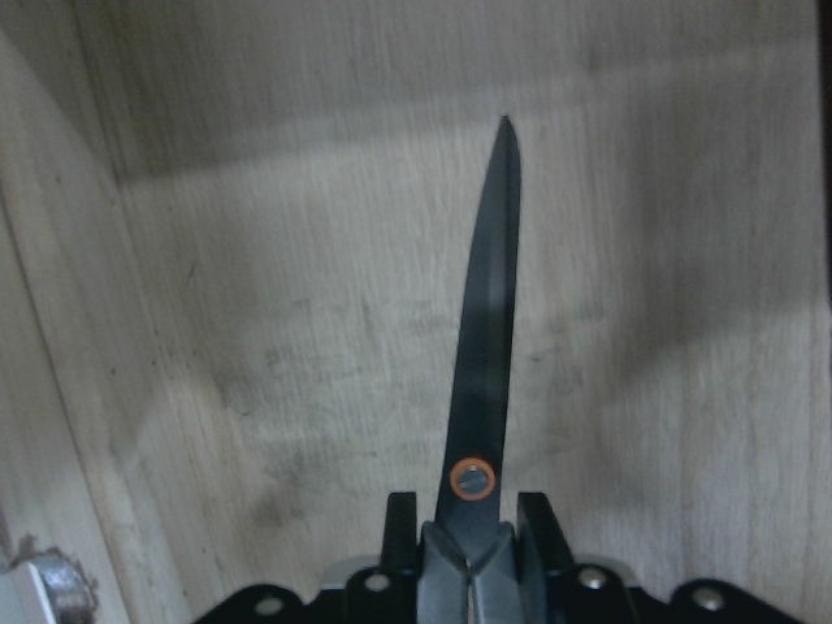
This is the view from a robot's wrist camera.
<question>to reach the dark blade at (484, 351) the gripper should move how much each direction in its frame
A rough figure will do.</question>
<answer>0 cm to the right; 5 cm up; 2 cm back</answer>
